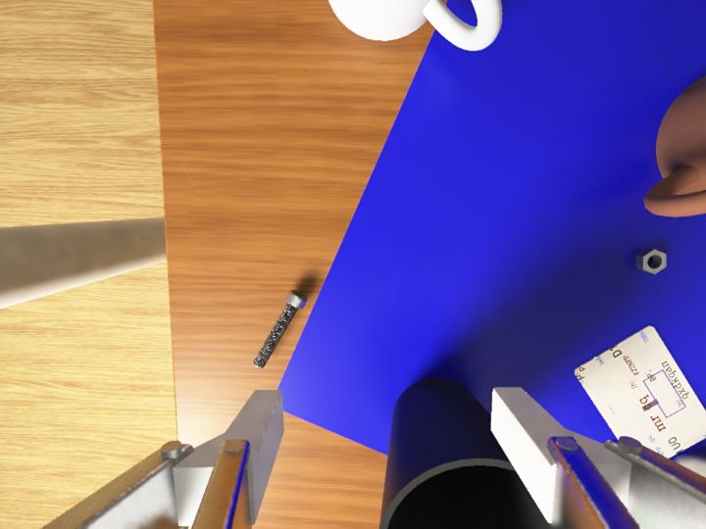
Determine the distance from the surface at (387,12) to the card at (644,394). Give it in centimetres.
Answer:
26.9 cm or so.
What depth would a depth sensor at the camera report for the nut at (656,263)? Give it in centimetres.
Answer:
Roughly 22.1 cm from the viewpoint.
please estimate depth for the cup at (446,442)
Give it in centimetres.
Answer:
Estimated at 16.2 cm.
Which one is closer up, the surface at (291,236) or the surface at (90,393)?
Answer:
The surface at (291,236) is the nearer one.
